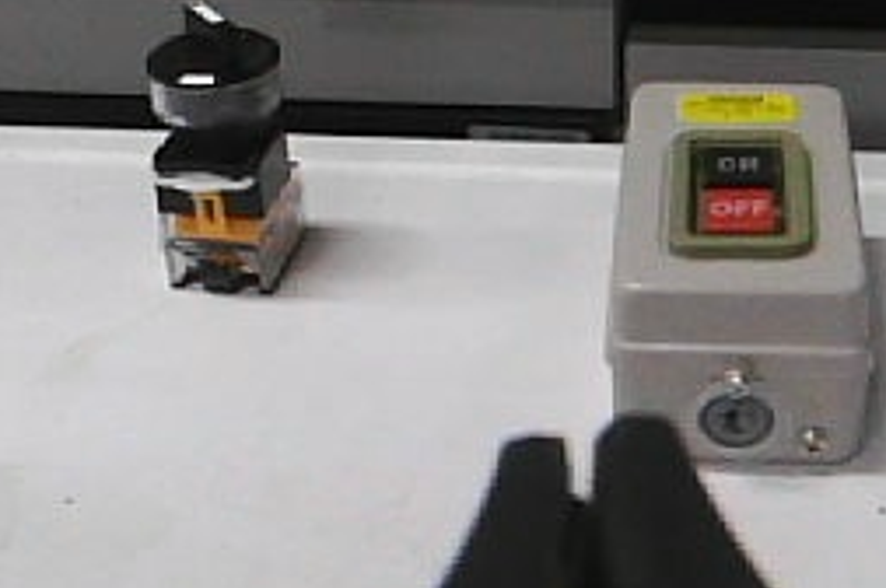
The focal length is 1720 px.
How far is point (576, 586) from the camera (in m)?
0.09
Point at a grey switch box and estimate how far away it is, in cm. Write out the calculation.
Pixel: (737, 285)
Endpoints: (614, 274), (866, 274)
Size in the image = 866 - 614 = 252 px
Actual size ≈ 5.5 cm
Distance from the camera = focal length * actual size / size in the image = 1720 * 5.5 / 252 = 37.5 cm
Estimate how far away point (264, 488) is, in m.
0.39
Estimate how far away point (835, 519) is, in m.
0.38
